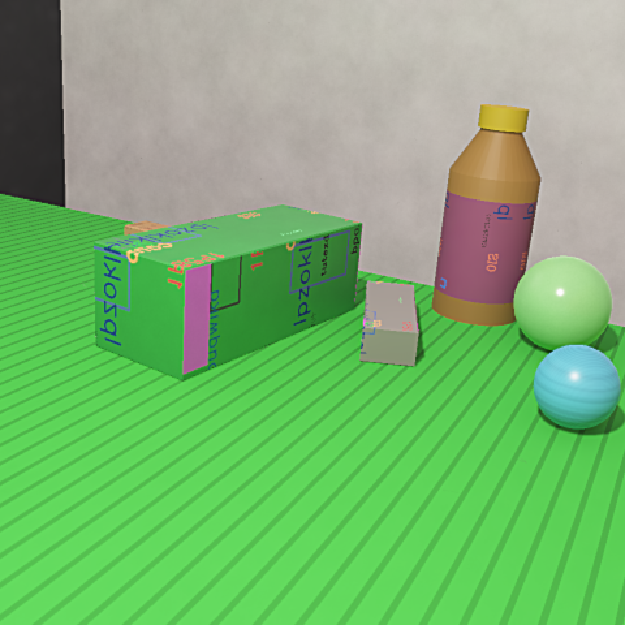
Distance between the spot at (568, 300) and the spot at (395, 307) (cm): 9.7
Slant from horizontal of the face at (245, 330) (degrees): 90
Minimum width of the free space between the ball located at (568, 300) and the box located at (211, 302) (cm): 9.9
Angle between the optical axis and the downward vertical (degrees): 71
